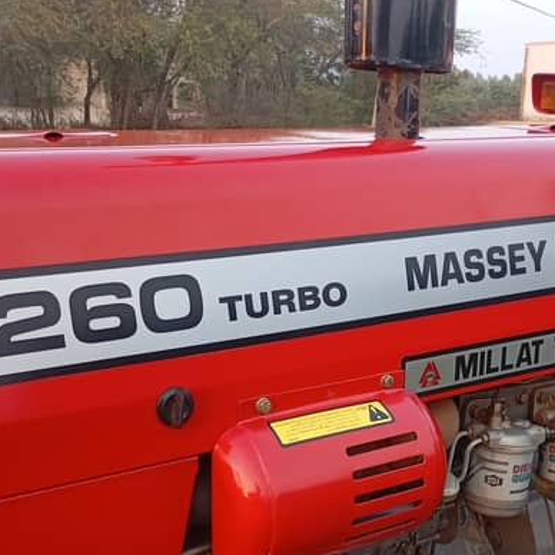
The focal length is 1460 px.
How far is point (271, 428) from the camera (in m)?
1.763
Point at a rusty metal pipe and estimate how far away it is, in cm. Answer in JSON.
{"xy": [398, 103], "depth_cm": 200.4}
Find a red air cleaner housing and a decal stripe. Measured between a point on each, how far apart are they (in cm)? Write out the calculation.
Red air cleaner housing: at (322, 482), depth ≈ 175.3 cm
Decal stripe: at (283, 292), depth ≈ 177.1 cm
Offset across the image ≈ 23.4 cm
Depth offset = 177.1 - 175.3 = 1.8 cm
Distance = √(offset across the image² + depth offset²) = √(23.4² + 1.8²) = 23.5 cm
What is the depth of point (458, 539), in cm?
224.5
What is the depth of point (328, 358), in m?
1.816
